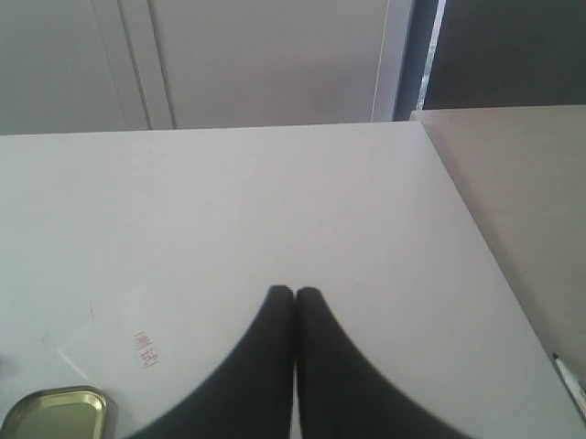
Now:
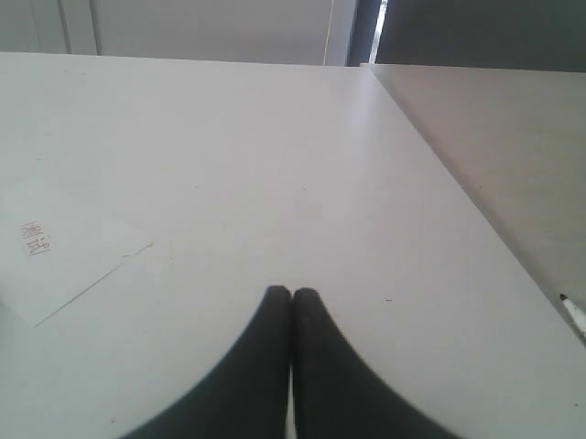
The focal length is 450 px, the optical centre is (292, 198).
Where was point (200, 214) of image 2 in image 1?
hidden
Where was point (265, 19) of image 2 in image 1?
[317, 63]
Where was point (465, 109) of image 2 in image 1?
[515, 167]
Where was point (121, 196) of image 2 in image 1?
[207, 300]
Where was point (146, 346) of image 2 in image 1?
out of view
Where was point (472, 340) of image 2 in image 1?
out of view
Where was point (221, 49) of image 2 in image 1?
[276, 92]
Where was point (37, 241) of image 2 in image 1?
[147, 353]
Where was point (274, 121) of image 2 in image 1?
[330, 201]
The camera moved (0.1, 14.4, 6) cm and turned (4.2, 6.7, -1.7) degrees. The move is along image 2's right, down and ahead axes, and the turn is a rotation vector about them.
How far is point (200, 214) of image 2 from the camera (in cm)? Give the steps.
Same point in image 1: hidden, so can't triangulate
Depth by eye ≈ 39.5 cm
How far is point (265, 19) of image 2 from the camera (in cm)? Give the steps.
Same point in image 1: (317, 63)
Lens distortion: small
Without the rotation = (317, 63) rotated by (-4.2, -6.7, 1.7) degrees = (268, 98)
Disparity in y = 98 - 19 = 79 px
Pixels from centre = 98 - 198 = -100 px
Depth = (focal length · move down - pixels from centre · move ahead) / disparity = (450 · 14.4 - (-100) · 6) / 79 = (6480 - (-600)) / 79 = 7080 / 79 = 89.6 cm
